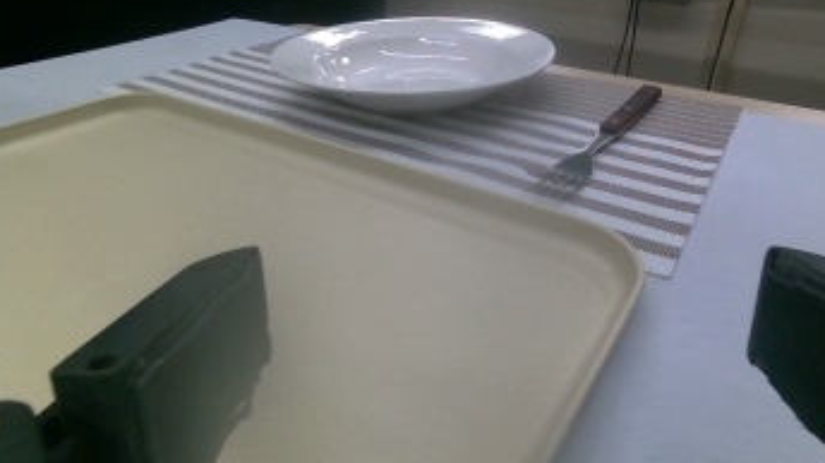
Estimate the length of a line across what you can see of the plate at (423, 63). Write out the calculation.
True size ≈ 19.0 cm
Edge pixels: (272, 64), (545, 64)
Size in pixels = 545 - 272 = 273 px
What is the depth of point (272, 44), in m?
0.54
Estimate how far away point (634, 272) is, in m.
0.20
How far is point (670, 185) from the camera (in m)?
0.28
